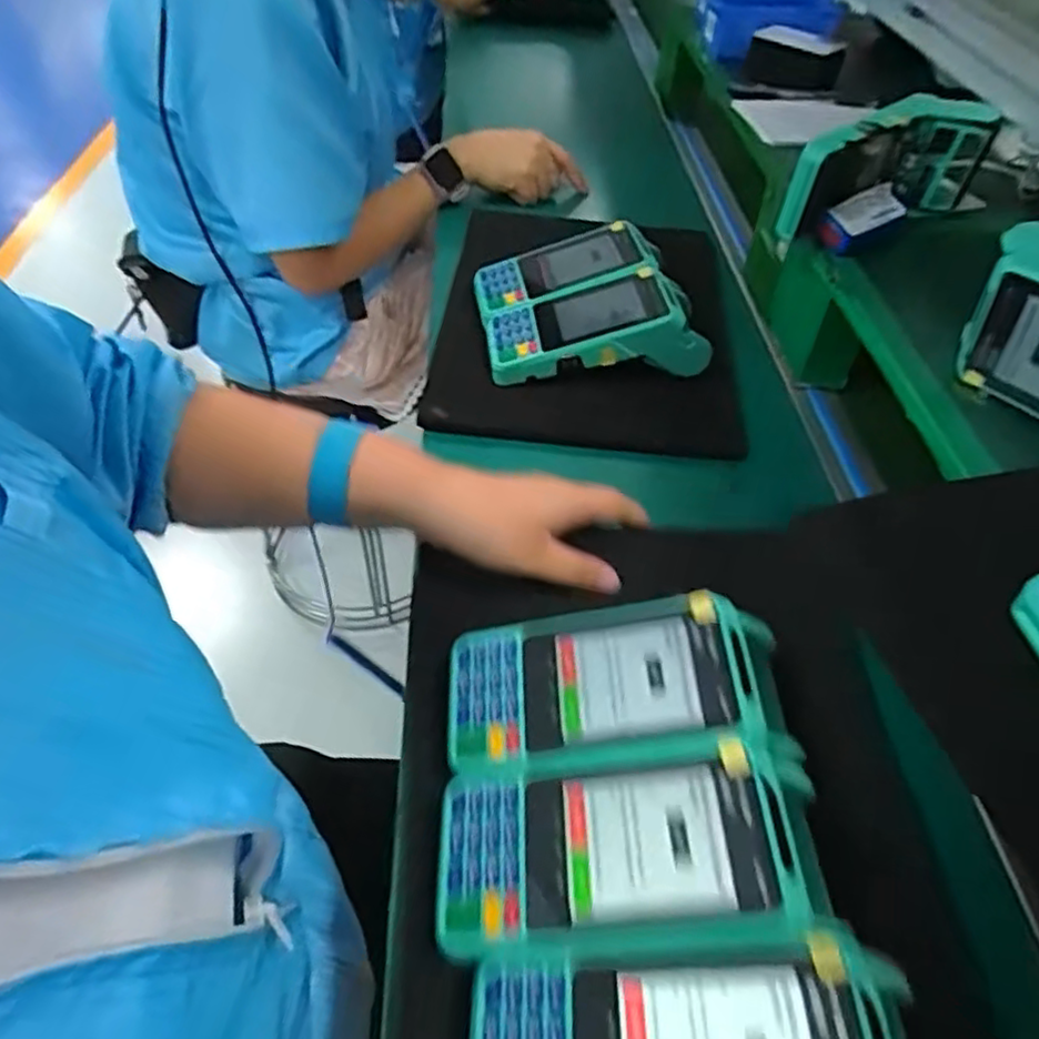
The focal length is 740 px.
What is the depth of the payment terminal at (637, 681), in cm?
36.5
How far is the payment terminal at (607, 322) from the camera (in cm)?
58.0
